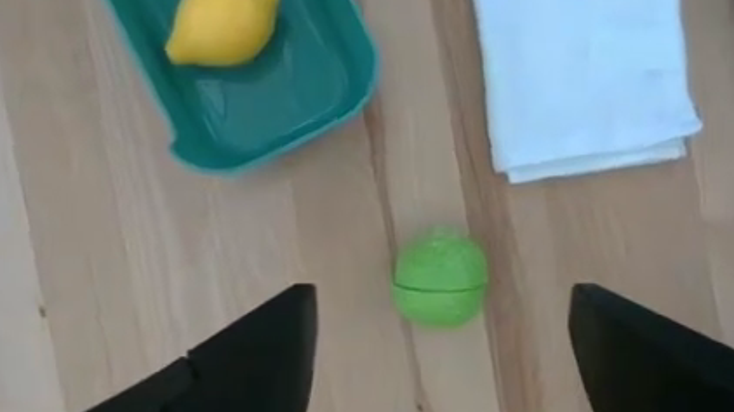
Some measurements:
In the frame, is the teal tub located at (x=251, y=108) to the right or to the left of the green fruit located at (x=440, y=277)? left
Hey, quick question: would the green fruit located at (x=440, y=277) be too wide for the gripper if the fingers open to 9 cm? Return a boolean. False
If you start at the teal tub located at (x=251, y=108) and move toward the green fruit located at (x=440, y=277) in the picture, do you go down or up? down
